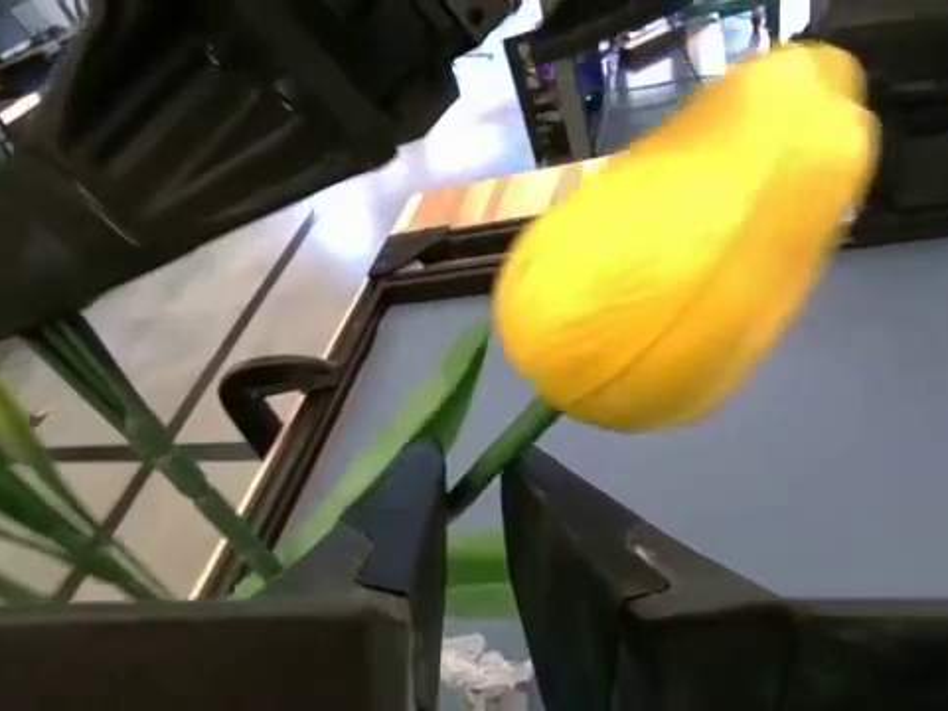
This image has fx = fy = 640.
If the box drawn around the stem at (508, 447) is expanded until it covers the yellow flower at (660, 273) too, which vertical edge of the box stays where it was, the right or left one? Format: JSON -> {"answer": "left"}
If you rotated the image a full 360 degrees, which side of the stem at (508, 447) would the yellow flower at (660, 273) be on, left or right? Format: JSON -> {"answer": "right"}
